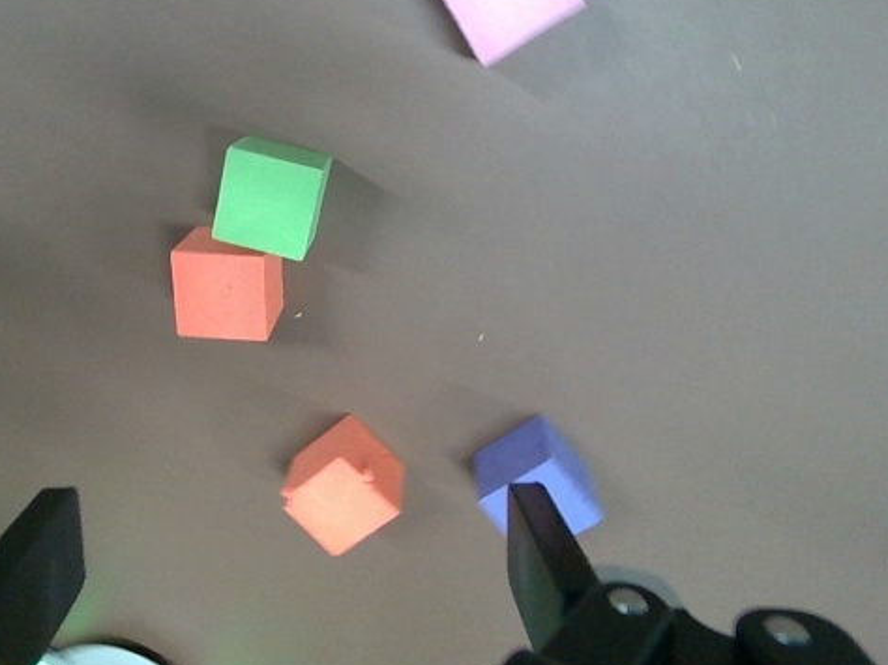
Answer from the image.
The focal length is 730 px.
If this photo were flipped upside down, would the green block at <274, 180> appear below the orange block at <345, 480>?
Yes.
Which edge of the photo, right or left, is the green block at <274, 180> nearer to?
Left.
